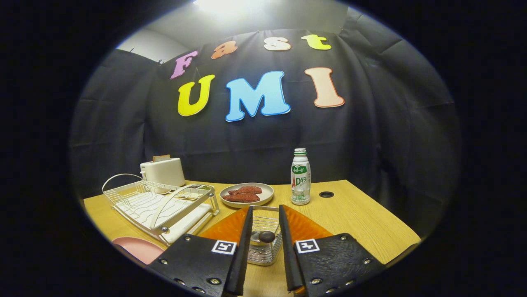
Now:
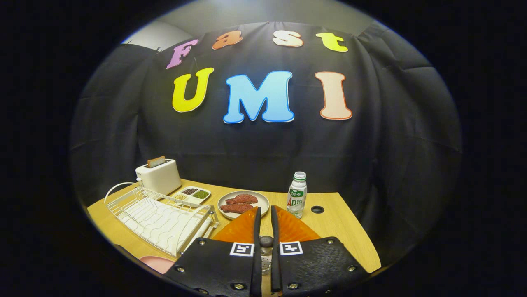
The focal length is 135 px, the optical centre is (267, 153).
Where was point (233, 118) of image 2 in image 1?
[235, 116]
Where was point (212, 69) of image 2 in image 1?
[213, 76]
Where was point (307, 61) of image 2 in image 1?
[296, 61]
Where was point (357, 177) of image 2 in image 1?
[363, 163]
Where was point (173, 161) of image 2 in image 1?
[177, 159]
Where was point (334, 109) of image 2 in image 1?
[327, 98]
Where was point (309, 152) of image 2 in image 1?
[310, 140]
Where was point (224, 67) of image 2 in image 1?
[224, 73]
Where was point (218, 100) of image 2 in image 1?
[220, 102]
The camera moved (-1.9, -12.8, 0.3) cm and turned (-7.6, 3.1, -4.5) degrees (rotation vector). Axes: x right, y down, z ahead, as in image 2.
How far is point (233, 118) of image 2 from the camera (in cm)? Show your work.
In image 1: (235, 116)
Lens distortion: too large to triangulate
Depth ≈ 61.6 cm
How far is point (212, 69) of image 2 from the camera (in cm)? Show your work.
In image 1: (213, 76)
Lens distortion: too large to triangulate
Depth ≈ 57.5 cm
